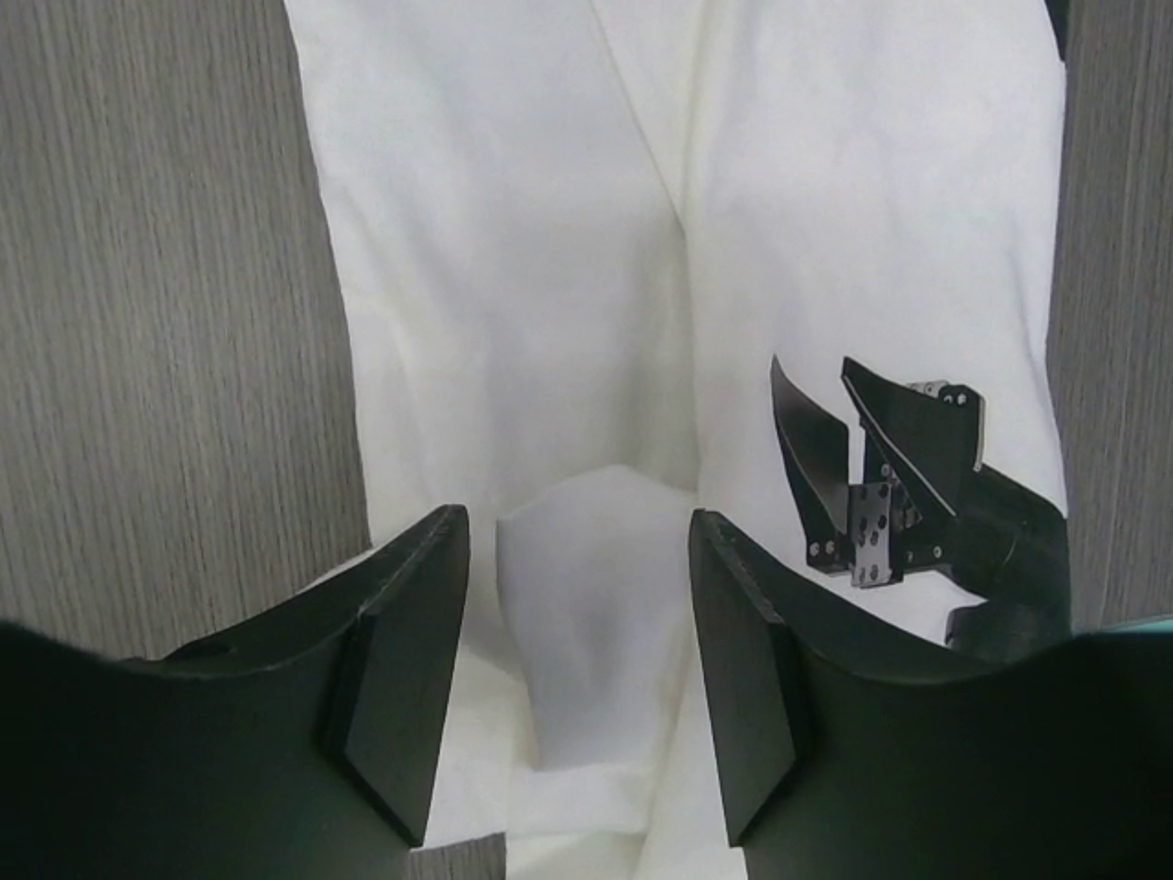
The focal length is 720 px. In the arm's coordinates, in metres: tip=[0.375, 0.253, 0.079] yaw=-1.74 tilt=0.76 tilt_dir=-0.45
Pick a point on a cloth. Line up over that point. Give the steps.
Cloth: at (600, 206)
Where the gripper would land: (531, 476)
Gap right in the image ≈ 0.020 m
Gap up in the image ≈ 0.074 m
Image right, in the arm's axes = (cos(yaw), sin(yaw)) = (cos(-1.74), sin(-1.74)) = (-0.168, -0.986)
Image up, in the arm's axes = (-sin(yaw), cos(yaw)) = (0.986, -0.168)
Move = gap right × image right + gap up × image up = 0.020 × (-0.168, -0.986) + 0.074 × (0.986, -0.168) = (0.070, -0.032) m
Goal = tip + move = (0.375, 0.253) + (0.070, -0.032) = (0.445, 0.221) m
Distance to move = √(0.070² + (-0.032)²) = 0.077 m
Already lined up (within 0.02 m)? 0.077 ≥ 0.02, so no
